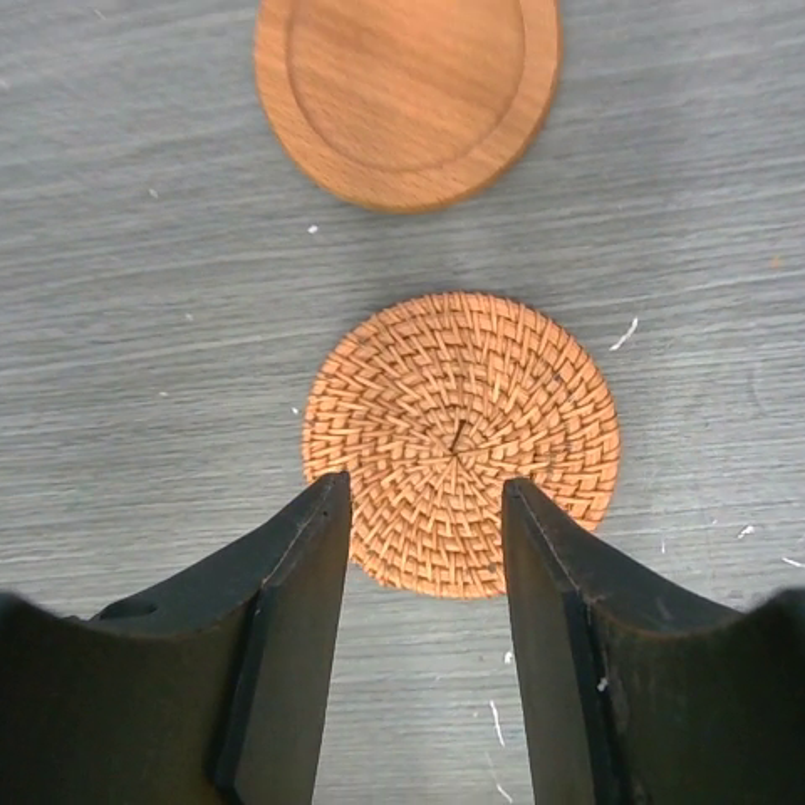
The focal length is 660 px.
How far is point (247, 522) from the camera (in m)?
0.222
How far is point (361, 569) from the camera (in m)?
0.221
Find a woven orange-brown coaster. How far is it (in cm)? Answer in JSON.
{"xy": [455, 394], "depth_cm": 20.3}
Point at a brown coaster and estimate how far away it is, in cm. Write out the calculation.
Position in the image: (403, 101)
Endpoints: (264, 105), (549, 105)
Span in the image = 549 - 264 = 285 px
True span ~ 8.4 cm
Depth = focal length * true span / span in the image = 660 * 8.4 / 285 = 19.5 cm
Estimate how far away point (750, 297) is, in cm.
19.5
